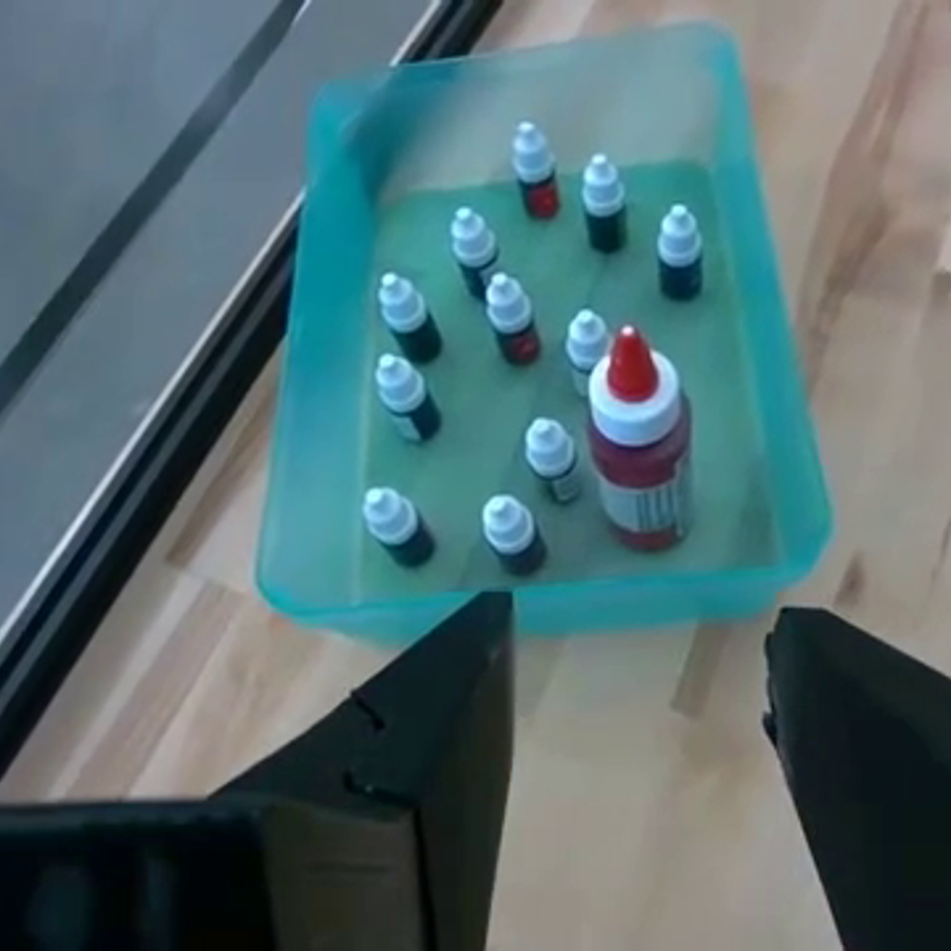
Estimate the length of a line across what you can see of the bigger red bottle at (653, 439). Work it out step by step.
Real span ~ 3.2 cm
Edge pixels: (590, 439), (690, 439)
Apparent span = 690 - 590 = 100 px
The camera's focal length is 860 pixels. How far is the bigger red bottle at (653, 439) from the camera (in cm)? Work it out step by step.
Depth = focal length * real span / apparent span = 860 * 3.2 / 100 = 27.5 cm
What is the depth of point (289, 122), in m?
1.761
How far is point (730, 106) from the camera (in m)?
0.364
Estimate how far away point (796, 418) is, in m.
0.285
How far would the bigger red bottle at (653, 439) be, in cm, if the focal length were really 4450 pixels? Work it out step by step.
Depth = focal length * real span / apparent span = 4450 * 3.2 / 100 = 142.4 cm
